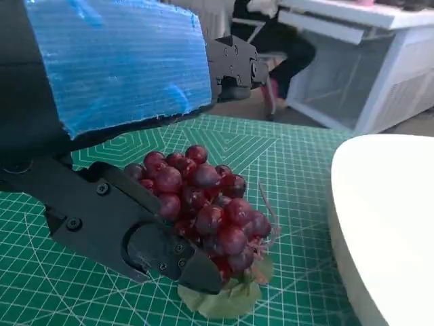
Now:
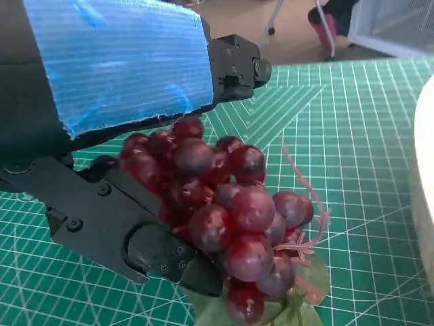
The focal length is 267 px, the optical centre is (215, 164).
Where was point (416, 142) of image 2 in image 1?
[331, 177]
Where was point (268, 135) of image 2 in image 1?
[238, 168]
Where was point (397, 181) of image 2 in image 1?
[320, 206]
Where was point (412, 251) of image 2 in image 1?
[327, 246]
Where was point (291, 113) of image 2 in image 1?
[255, 154]
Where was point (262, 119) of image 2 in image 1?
[233, 156]
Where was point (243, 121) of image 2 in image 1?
[220, 155]
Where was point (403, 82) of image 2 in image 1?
[326, 145]
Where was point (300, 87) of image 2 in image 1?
[260, 137]
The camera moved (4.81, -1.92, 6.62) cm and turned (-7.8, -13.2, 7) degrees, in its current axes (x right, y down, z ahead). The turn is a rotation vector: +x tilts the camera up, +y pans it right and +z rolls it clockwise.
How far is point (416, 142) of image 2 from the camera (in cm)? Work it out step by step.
Match in image 1: (331, 177)
Lens distortion: small
With the camera's turn undone = (331, 177) rotated by (7.8, 13.2, -7) degrees = (413, 119)
Shift in y = 119 - 142 = -23 px
Pixels from centre = 119 - 164 = -45 px
Depth = (focal length * move down - pixels from centre * move ahead) / shift = (267 * (-1.92) - (-45) * 6.62) / (-23) = (-512.64 - (-297.9)) / (-23) = -214.74 / (-23) = 9.3 cm
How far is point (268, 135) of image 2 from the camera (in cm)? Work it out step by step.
Match in image 1: (238, 168)
Lens distortion: small
With the camera's turn undone = (238, 168) rotated by (7.8, 13.2, -7) degrees = (301, 124)
Shift in x = 301 - 268 = 33 px
Pixels from centre = 301 - 215 = 86 px
Depth = (focal length * move right - pixels from centre * move ahead) / shift = (267 * 4.81 - 86 * 6.62) / 33 = (1284.27 - 569.32) / 33 = 714.95 / 33 = 21.7 cm
